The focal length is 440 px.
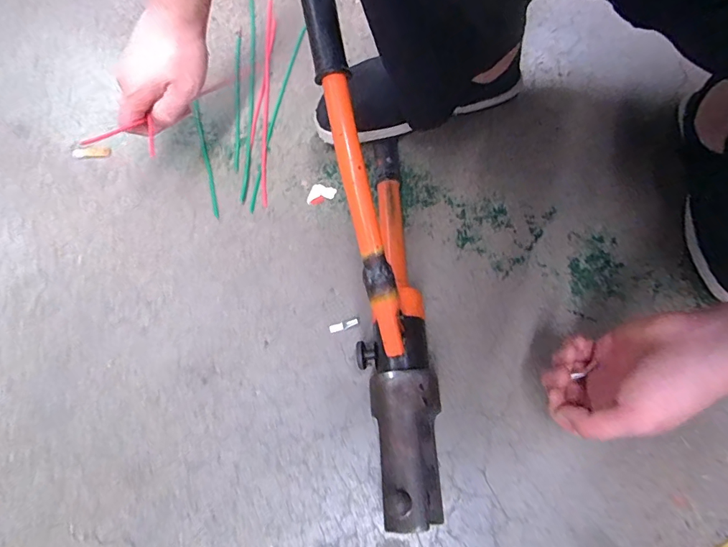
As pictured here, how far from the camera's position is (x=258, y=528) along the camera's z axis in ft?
1.34

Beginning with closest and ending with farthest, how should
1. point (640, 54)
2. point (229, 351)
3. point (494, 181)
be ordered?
1. point (229, 351)
2. point (494, 181)
3. point (640, 54)

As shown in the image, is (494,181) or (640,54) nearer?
(494,181)

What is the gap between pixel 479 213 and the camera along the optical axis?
20.05 inches

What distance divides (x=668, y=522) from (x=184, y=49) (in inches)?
24.34

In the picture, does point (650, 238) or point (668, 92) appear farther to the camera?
point (668, 92)

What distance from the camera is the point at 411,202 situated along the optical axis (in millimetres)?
519

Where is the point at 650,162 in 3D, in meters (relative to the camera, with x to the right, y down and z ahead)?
(0.348, -0.135, 0.524)

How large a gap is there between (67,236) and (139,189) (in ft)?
0.31

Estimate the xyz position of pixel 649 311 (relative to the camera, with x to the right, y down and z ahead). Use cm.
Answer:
(30.0, 3.9, 46.2)

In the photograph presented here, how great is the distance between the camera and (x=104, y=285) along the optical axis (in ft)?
1.63

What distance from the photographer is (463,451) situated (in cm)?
42.3

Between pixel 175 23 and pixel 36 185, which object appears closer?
pixel 175 23

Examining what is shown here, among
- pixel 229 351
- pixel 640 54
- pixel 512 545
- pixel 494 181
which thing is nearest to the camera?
pixel 512 545

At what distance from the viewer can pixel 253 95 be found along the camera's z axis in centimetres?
58.1

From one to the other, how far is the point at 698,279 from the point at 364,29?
0.53 meters

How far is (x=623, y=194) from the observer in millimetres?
513

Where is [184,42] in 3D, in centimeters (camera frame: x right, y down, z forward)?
(-17.4, -22.4, 42.2)

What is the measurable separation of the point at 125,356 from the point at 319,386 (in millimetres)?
205

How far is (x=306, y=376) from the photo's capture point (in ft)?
1.48

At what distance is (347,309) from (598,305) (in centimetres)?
26.5

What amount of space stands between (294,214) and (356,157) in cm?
19.3

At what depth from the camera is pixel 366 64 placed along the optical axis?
0.51m
